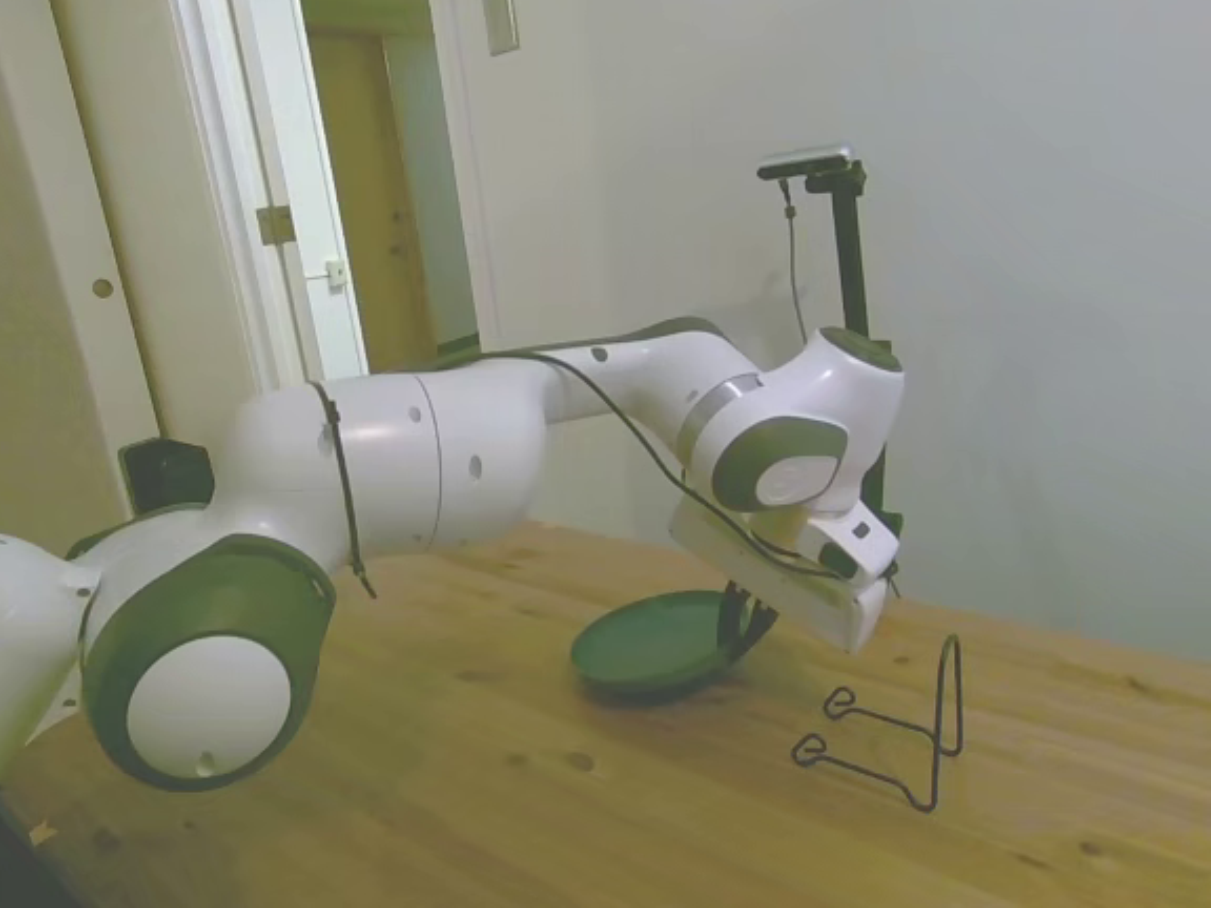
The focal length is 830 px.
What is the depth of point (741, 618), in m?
0.766
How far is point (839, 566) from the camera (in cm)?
65.2
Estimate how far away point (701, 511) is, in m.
0.755
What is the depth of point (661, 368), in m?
0.639
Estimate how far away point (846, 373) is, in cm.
59.2
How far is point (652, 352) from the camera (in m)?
0.645
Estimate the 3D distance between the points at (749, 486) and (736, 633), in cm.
26.3
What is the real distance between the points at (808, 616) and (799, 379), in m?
0.231
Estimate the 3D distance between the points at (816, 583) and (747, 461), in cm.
18.7
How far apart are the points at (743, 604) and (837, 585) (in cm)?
11.2
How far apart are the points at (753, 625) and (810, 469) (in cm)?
23.0
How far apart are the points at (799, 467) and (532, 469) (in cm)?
21.2
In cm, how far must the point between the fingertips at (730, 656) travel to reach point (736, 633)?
3.2
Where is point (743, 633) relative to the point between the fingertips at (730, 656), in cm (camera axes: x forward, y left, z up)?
-3.2, -0.4, 3.1
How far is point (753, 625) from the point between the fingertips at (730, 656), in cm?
6.1
